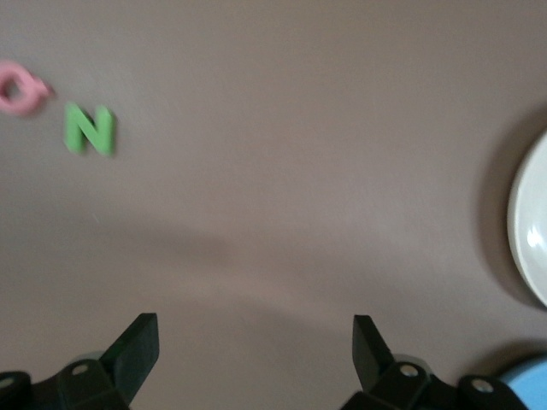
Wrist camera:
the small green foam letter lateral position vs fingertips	left 13.0 centimetres
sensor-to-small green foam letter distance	23.6 centimetres
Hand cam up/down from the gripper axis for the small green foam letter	up
